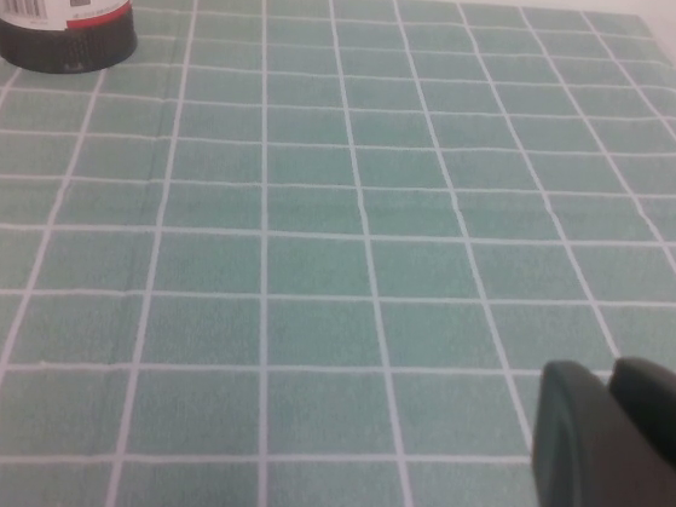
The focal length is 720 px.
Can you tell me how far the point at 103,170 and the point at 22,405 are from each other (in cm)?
13.3

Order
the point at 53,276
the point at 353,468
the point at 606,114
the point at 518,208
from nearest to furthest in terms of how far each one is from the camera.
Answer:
1. the point at 353,468
2. the point at 53,276
3. the point at 518,208
4. the point at 606,114

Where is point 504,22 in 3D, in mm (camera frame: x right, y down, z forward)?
(110, -153, 494)

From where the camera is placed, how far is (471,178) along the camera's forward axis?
1.152ft

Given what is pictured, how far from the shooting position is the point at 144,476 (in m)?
0.21

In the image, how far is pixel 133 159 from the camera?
337mm

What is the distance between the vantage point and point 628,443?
0.291ft

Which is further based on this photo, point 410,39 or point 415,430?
point 410,39

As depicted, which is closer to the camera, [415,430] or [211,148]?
[415,430]

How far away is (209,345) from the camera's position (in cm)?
25.4

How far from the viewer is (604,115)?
0.41 metres

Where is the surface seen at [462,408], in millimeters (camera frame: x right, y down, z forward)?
(42, 52, 244)

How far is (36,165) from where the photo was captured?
0.33 m

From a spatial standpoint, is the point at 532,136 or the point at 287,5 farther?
the point at 287,5

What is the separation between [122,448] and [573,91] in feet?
1.08

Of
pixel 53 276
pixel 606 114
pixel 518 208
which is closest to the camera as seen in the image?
pixel 53 276

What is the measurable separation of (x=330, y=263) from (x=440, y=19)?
0.26m

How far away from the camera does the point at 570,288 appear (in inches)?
11.68

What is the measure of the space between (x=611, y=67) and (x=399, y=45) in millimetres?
132

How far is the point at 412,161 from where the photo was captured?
1.172 ft

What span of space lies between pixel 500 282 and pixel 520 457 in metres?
0.08

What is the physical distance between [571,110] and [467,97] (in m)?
0.06

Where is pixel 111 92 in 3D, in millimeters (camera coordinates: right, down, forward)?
(-118, -84, 381)
